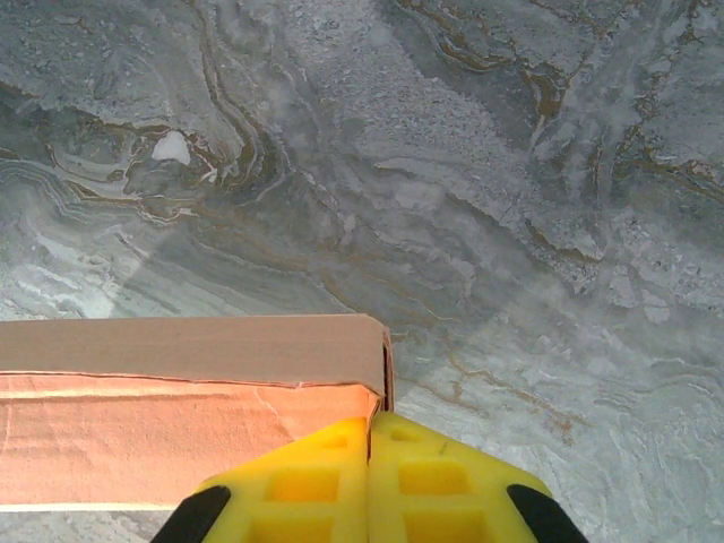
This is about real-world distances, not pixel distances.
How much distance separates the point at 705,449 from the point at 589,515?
60mm

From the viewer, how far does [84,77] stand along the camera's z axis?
9.68 inches

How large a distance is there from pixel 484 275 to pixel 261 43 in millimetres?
175

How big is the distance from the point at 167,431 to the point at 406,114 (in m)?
0.19

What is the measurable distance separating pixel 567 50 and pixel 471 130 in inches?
2.70

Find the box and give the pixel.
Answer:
(182, 390)

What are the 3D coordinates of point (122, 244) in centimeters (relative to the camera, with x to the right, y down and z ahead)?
(-12.6, -1.4, 22.9)

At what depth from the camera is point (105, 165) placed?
0.24 meters

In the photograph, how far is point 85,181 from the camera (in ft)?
0.77

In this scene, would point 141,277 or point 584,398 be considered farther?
point 141,277

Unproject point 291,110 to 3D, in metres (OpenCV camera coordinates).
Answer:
(-0.039, -0.086, 0.235)

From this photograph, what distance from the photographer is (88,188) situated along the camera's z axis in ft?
0.77

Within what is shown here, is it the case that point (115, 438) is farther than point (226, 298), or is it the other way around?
point (226, 298)

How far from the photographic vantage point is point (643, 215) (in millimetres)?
215

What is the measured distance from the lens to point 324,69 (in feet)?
0.78

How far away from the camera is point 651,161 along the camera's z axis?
219 mm

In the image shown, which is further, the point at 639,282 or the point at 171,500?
the point at 639,282

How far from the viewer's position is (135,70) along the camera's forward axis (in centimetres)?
24.5
